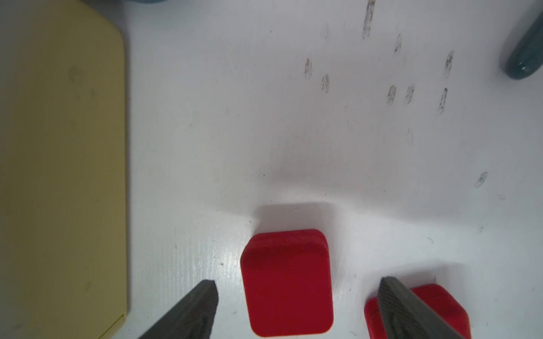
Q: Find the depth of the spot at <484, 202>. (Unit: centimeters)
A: 12.4
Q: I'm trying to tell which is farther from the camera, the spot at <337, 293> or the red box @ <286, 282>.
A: spot at <337, 293>
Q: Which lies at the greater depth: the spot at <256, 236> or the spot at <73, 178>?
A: spot at <256, 236>
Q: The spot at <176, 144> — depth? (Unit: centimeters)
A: 12.4
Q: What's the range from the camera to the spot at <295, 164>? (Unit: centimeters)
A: 12.4
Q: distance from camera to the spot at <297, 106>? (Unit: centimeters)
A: 11.8
